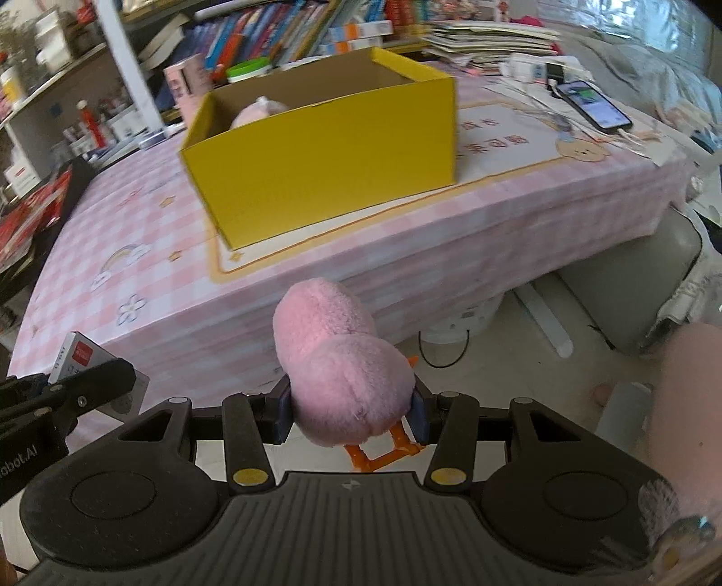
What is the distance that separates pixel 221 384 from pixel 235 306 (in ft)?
0.439

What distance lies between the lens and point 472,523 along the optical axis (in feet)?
0.142

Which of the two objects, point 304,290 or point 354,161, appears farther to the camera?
point 354,161

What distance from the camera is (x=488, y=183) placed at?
0.328 meters

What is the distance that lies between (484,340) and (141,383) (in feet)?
3.435

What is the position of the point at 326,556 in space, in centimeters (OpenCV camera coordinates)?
(-0.3, 3.7, 3.8)

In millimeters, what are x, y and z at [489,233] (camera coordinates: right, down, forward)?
(153, -71, 339)

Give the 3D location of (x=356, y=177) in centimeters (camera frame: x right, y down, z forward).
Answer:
(0.8, -11.2, 29.7)

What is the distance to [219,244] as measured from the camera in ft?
1.102

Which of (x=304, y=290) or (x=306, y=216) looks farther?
(x=306, y=216)

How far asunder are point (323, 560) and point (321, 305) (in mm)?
98

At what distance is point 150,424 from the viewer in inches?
2.78

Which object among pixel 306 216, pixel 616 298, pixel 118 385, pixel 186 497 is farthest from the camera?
pixel 616 298

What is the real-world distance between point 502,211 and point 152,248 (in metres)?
0.405

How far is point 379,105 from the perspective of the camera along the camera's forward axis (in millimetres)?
247

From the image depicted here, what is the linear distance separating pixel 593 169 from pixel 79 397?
530 mm

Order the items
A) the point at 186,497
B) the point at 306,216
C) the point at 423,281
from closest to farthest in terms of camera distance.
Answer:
the point at 186,497, the point at 306,216, the point at 423,281

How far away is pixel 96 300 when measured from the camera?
324 millimetres

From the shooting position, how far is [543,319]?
1016mm

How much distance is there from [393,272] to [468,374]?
0.764 meters

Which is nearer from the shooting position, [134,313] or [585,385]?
[134,313]

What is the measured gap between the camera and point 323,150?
0.268 meters

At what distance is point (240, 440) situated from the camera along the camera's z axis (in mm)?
70
